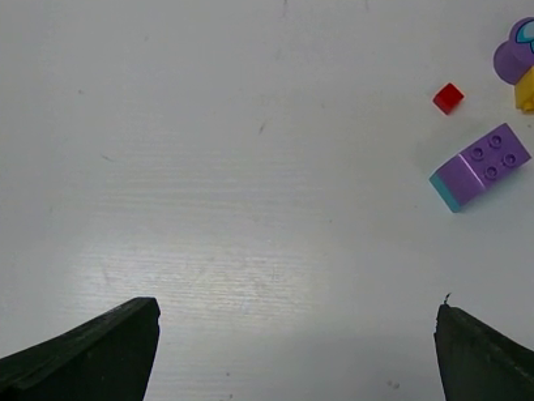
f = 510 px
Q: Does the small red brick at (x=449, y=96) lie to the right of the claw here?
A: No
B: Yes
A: B
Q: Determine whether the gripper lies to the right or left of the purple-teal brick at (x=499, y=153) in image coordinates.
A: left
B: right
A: A
